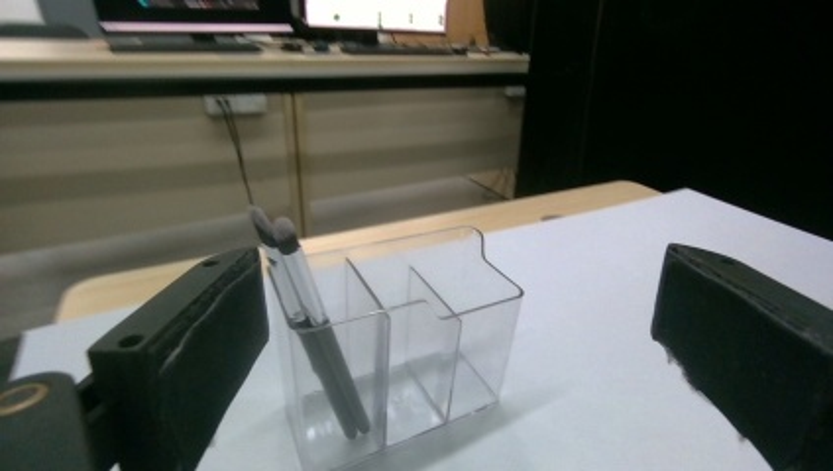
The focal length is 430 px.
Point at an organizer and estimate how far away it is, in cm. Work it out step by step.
Pixel: (417, 387)
Opposite edges: (382, 241), (420, 432)
Size in pixels = √((420 - 382)² + (432 - 241)²) = 195 px
Real size ≈ 11.3 cm
Depth = focal length · real size / size in pixels = 430 · 11.3 / 195 = 24.9 cm
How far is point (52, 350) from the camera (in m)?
0.296
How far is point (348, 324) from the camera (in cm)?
18.5
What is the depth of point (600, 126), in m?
1.463
